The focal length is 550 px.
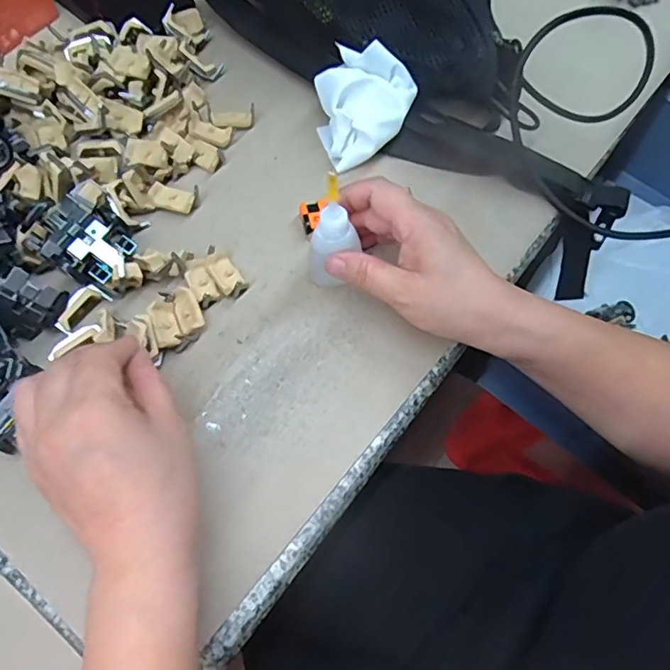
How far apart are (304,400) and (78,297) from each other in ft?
0.522

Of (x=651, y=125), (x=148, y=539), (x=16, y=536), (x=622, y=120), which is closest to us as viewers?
(x=148, y=539)

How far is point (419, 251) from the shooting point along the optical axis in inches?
12.25

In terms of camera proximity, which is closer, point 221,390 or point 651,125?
point 221,390

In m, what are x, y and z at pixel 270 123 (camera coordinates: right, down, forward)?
(-0.051, -0.166, 0.431)

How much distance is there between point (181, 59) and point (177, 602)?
395 millimetres

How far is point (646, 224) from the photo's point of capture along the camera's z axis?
0.737m

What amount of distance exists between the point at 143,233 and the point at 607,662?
1.168 feet

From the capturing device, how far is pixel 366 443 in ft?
1.084

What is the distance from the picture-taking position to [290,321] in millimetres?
360

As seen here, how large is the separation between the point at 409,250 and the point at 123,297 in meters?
0.189

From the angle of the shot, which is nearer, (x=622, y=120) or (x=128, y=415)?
(x=128, y=415)

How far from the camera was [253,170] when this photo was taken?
416 mm

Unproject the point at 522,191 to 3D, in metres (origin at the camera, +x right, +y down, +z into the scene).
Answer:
(0.140, -0.107, 0.408)

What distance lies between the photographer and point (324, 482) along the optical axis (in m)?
0.320

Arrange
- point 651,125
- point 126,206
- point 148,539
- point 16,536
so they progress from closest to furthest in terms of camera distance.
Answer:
1. point 148,539
2. point 16,536
3. point 126,206
4. point 651,125

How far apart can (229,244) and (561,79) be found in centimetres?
26.7

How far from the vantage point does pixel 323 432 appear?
0.331m

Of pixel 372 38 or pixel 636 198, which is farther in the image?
pixel 636 198

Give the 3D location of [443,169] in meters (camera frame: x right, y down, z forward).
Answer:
(0.084, -0.127, 0.420)

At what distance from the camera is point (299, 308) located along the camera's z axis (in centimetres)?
36.3

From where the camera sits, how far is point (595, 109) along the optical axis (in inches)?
15.76

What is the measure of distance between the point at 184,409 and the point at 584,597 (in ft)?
0.767
